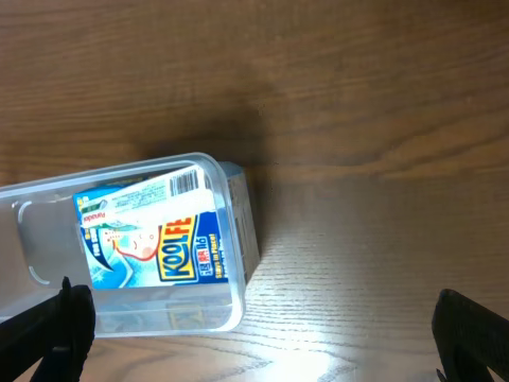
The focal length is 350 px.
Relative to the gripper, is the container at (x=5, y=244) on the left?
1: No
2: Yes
2

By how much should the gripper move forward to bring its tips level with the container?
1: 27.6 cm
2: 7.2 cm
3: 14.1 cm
1

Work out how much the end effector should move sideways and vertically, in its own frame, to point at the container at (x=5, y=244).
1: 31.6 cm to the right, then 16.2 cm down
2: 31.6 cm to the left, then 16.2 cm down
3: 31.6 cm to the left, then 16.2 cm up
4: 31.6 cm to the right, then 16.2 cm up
2

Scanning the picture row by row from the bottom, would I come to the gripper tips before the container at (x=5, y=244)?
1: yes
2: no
1

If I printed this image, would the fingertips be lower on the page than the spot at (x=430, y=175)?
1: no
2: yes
2

